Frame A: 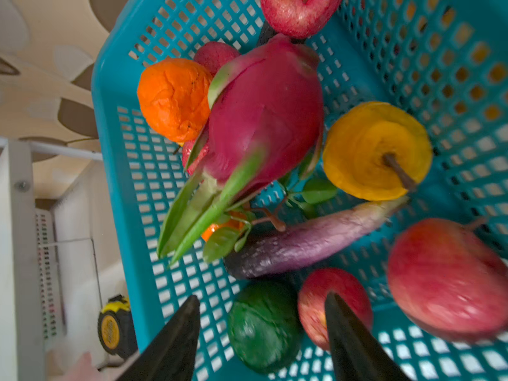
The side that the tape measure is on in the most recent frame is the left.
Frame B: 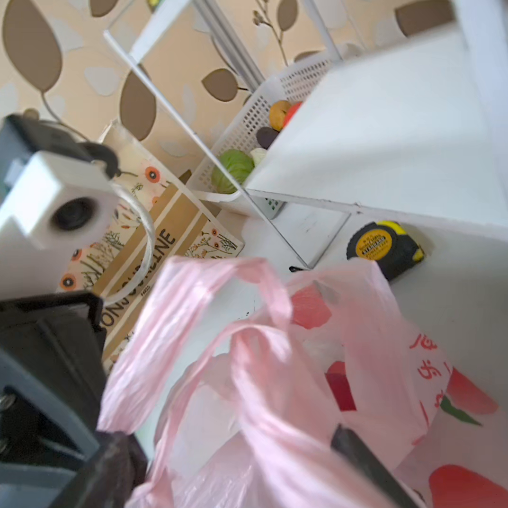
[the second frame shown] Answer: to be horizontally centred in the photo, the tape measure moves left.
